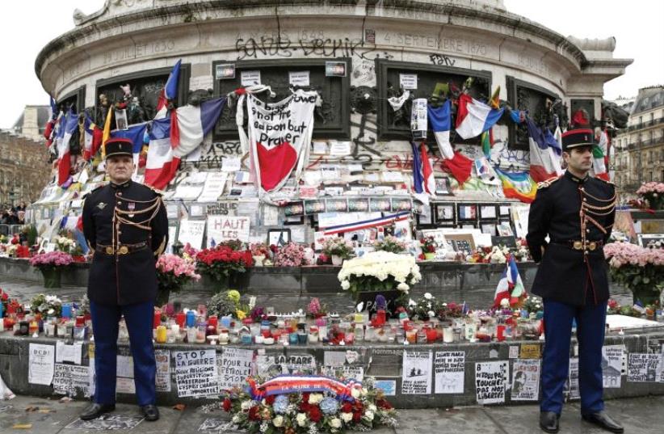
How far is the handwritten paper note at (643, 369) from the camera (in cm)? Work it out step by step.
Endpoints: (627, 367), (663, 367)
Actual span: about 36.8 cm
Span in the image = 663 - 627 = 36 px
Focal length: about 610 px
Depth = focal length * actual span / span in the image = 610 * 36.8 / 36 = 623.6 cm
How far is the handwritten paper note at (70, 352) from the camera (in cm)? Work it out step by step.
Endpoints: (55, 352), (82, 352)
Actual span: about 26.5 cm
Span in the image = 82 - 55 = 27 px
Depth = focal length * actual span / span in the image = 610 * 26.5 / 27 = 598.7 cm
